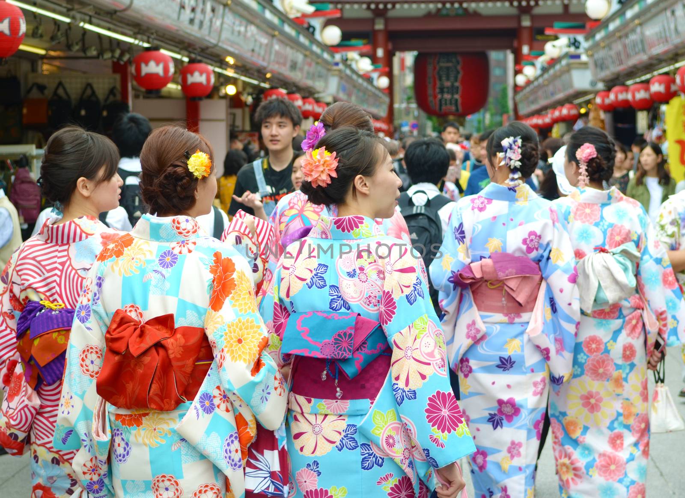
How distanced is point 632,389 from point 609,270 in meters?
0.64

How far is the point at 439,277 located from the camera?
3.69m

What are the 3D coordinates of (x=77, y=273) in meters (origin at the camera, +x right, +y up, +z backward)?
(-1.01, -0.09, -2.88)

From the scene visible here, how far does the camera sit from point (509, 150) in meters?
3.61

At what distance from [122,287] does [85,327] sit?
190mm

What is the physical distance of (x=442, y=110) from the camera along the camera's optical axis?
38312 millimetres

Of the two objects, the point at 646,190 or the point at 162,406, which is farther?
the point at 646,190

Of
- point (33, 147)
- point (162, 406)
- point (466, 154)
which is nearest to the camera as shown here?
point (162, 406)

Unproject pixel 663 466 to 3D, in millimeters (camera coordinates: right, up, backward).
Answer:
(1877, -1271, -4414)

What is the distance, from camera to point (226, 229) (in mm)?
2924

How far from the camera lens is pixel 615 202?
3.76 meters

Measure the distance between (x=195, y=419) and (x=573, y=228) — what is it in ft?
7.60

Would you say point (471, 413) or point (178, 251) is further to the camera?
point (471, 413)

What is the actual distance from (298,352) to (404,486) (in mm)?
542

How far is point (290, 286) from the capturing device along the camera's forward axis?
95.6 inches

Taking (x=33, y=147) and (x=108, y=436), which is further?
(x=33, y=147)

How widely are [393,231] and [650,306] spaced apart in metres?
1.45

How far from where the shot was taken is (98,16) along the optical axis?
6.93 meters

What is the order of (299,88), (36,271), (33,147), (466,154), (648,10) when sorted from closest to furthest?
(36,271) < (33,147) < (648,10) < (466,154) < (299,88)

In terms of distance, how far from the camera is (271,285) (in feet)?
8.23

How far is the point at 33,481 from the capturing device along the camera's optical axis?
9.58 ft

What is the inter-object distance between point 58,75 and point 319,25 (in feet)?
36.0

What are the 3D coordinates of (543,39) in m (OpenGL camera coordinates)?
(8.09, 8.45, -30.44)
